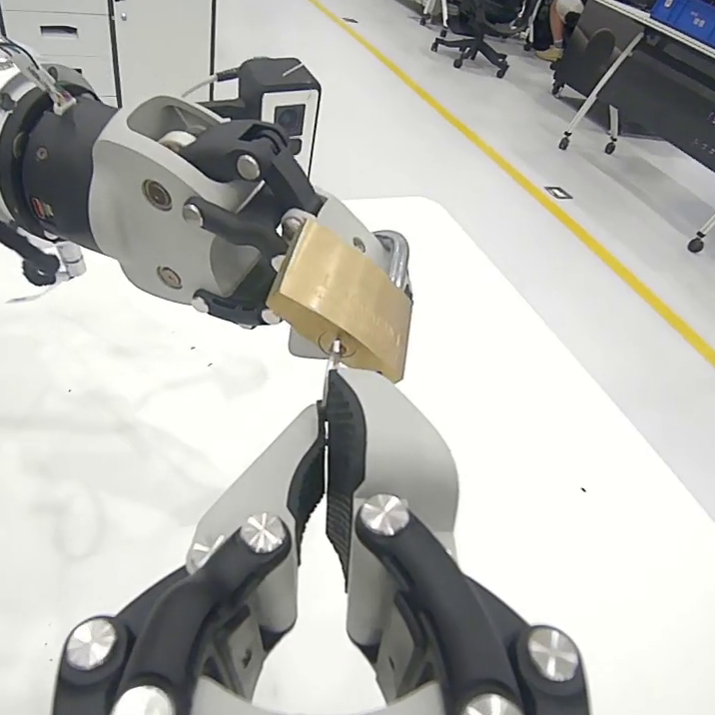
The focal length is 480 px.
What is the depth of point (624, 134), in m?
3.19
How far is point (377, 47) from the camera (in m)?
3.59
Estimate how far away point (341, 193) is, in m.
2.13
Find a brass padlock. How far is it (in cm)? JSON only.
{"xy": [327, 292], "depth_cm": 15.8}
